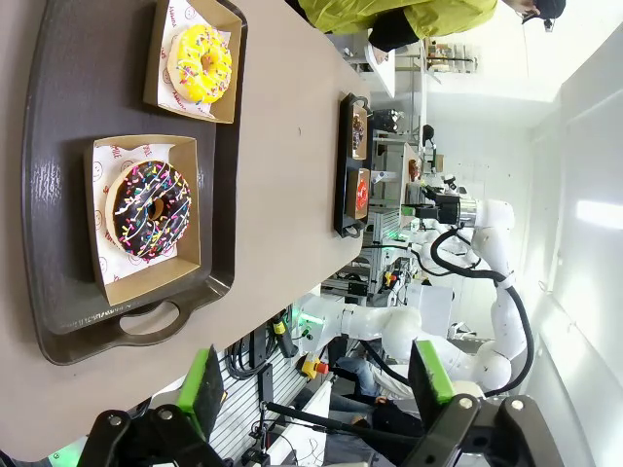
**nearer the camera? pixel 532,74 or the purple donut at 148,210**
the purple donut at 148,210

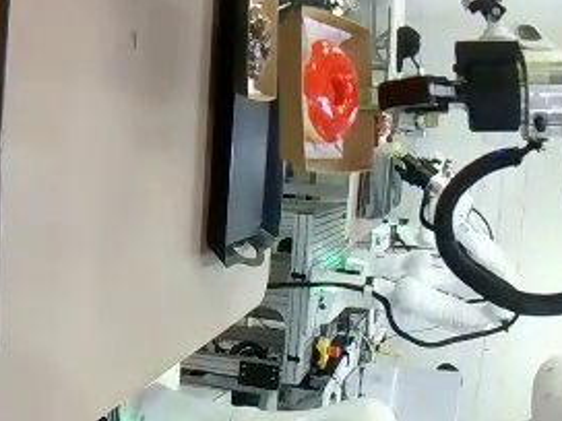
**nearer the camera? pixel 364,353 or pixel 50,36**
pixel 50,36

